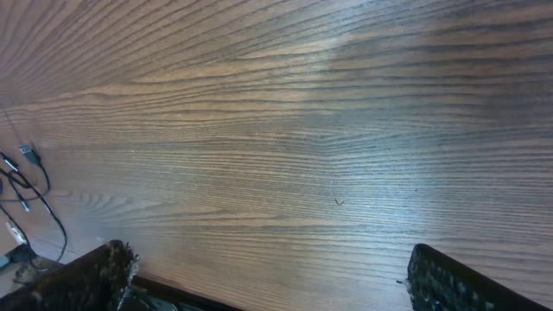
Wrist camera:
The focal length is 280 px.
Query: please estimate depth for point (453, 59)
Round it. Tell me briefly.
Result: Somewhere near 7 inches.
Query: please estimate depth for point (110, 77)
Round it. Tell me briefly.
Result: Somewhere near 12 inches.
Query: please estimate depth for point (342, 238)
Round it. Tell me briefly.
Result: Somewhere near 11 inches.
